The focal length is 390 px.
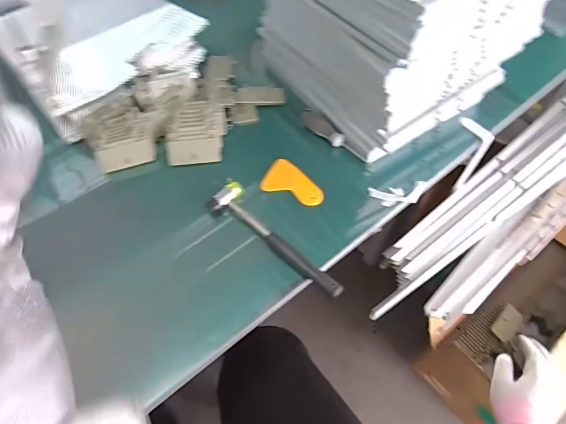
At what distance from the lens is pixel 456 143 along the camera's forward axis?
73.8 centimetres

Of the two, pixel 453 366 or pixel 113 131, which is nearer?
pixel 113 131

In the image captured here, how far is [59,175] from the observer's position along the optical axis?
47.91 inches

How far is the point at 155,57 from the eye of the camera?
0.72 metres

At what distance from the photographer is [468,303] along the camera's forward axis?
0.72 m

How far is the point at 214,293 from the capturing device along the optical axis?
0.75 meters

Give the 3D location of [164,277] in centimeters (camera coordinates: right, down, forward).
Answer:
(-22.2, 12.3, 73.1)

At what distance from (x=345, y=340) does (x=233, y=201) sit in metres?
0.74

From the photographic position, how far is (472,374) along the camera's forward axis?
755 mm

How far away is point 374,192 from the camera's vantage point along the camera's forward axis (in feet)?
2.07

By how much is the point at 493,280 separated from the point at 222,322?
530 millimetres

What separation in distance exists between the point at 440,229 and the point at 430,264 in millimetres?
72

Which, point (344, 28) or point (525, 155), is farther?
point (525, 155)

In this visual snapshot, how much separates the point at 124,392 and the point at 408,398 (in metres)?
0.83

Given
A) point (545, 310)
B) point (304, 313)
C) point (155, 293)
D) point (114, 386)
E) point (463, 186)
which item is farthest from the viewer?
point (304, 313)

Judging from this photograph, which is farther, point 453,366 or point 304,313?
point 304,313

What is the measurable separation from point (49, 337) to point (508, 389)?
23.59 inches

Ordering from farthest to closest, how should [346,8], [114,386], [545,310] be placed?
[545,310]
[114,386]
[346,8]

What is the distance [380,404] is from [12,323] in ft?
3.93

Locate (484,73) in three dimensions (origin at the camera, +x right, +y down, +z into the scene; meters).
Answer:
(0.357, -0.245, 0.690)

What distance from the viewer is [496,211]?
795mm

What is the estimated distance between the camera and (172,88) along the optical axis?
72.3 centimetres

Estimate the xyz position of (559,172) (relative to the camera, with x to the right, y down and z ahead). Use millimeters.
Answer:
(616, -88, 869)
